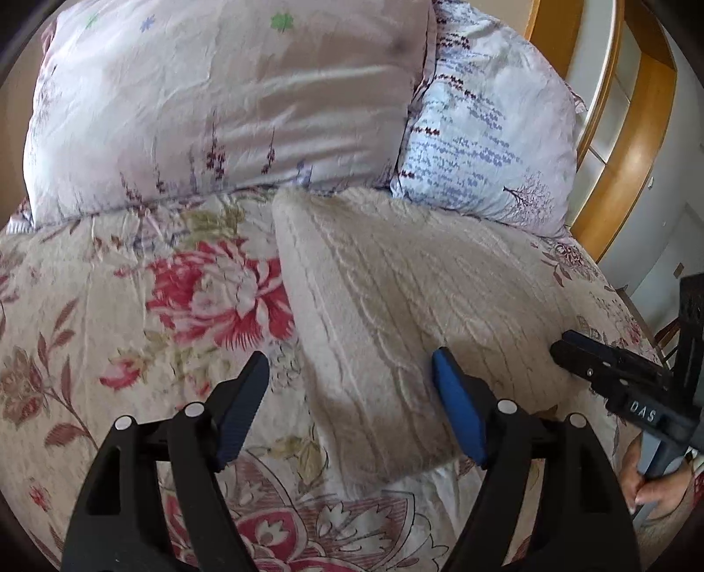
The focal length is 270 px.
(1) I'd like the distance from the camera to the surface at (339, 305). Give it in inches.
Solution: 5.2
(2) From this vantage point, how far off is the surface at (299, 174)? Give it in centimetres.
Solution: 27.2
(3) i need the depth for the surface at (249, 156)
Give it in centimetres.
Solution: 23.2
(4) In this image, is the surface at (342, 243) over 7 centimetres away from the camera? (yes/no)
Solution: yes
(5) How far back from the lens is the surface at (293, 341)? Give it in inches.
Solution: 6.5
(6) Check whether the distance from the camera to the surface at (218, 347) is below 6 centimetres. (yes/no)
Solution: no
